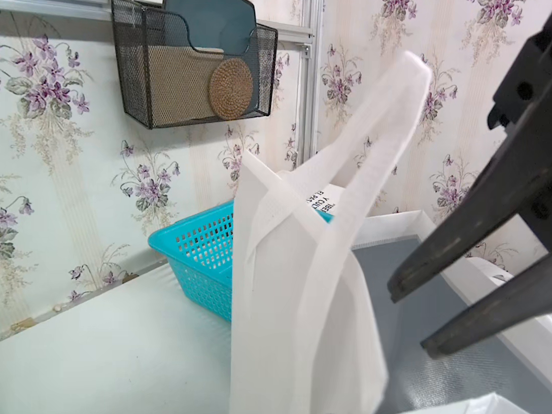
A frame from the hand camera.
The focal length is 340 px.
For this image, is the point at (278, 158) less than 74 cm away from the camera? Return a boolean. False
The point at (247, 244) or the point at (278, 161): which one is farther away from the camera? point at (278, 161)
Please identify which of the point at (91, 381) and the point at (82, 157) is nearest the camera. point at (91, 381)
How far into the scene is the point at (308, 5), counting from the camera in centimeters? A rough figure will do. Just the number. 85
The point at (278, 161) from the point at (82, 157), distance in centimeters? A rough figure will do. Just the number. 45
